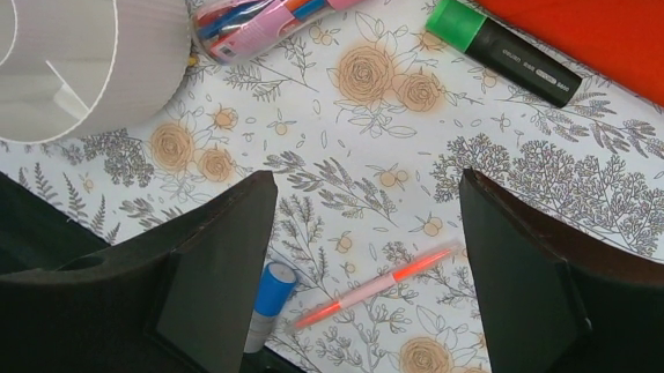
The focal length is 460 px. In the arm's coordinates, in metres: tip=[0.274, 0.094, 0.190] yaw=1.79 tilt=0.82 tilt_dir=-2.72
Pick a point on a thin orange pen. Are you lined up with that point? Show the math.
Thin orange pen: at (376, 284)
Where the gripper would land if it went straight down: (424, 131)
Gap right in the image ≈ -0.033 m
Gap up in the image ≈ -0.113 m
Image right, in the arm's axes = (cos(yaw), sin(yaw)) = (cos(1.79), sin(1.79)) = (-0.217, 0.976)
Image up, in the arm's axes = (-sin(yaw), cos(yaw)) = (-0.976, -0.217)
Move = gap right * image right + gap up * image up = -0.033 * (-0.217, 0.976) + (-0.113) * (-0.976, -0.217) = (0.117, -0.008) m
Goal = tip + move = (0.274, 0.094) + (0.117, -0.008) = (0.391, 0.086) m
Length of the move = sqrt(0.117^2 + (-0.008)^2) = 0.117 m
Lined up (within 0.02 m)? 0.117 >= 0.02, so no
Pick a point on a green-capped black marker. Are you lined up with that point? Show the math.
Green-capped black marker: at (503, 53)
Where the gripper would land if it went straight down: (424, 131)
Gap right in the image ≈ 0.053 m
Gap up in the image ≈ 0.052 m
Image right, in the arm's axes = (cos(yaw), sin(yaw)) = (cos(1.79), sin(1.79)) = (-0.217, 0.976)
Image up, in the arm's axes = (-sin(yaw), cos(yaw)) = (-0.976, -0.217)
Move = gap right * image right + gap up * image up = 0.053 * (-0.217, 0.976) + 0.052 * (-0.976, -0.217) = (-0.062, 0.040) m
Goal = tip + move = (0.274, 0.094) + (-0.062, 0.040) = (0.212, 0.134) m
Length of the move = sqrt((-0.062)^2 + 0.040^2) = 0.074 m
Lined up (within 0.02 m)? 0.074 >= 0.02, so no
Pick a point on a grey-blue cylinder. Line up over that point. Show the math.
Grey-blue cylinder: at (268, 301)
Where the gripper would land if it went straight down: (424, 131)
Gap right in the image ≈ -0.110 m
Gap up in the image ≈ -0.127 m
Image right, in the arm's axes = (cos(yaw), sin(yaw)) = (cos(1.79), sin(1.79)) = (-0.217, 0.976)
Image up, in the arm's axes = (-sin(yaw), cos(yaw)) = (-0.976, -0.217)
Move = gap right * image right + gap up * image up = -0.110 * (-0.217, 0.976) + (-0.127) * (-0.976, -0.217) = (0.148, -0.080) m
Goal = tip + move = (0.274, 0.094) + (0.148, -0.080) = (0.422, 0.014) m
Length of the move = sqrt(0.148^2 + (-0.080)^2) = 0.168 m
Already lined up (within 0.02 m)? 0.168 >= 0.02, so no
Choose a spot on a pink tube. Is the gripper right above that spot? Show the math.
Pink tube: at (289, 1)
Where the gripper would land if it went straight down: (424, 131)
Gap right in the image ≈ -0.083 m
Gap up in the image ≈ 0.086 m
Image right, in the arm's axes = (cos(yaw), sin(yaw)) = (cos(1.79), sin(1.79)) = (-0.217, 0.976)
Image up, in the arm's axes = (-sin(yaw), cos(yaw)) = (-0.976, -0.217)
Move = gap right * image right + gap up * image up = -0.083 * (-0.217, 0.976) + 0.086 * (-0.976, -0.217) = (-0.066, -0.100) m
Goal = tip + move = (0.274, 0.094) + (-0.066, -0.100) = (0.208, -0.006) m
Length of the move = sqrt((-0.066)^2 + (-0.100)^2) = 0.120 m
Lined up (within 0.02 m)? 0.120 >= 0.02, so no
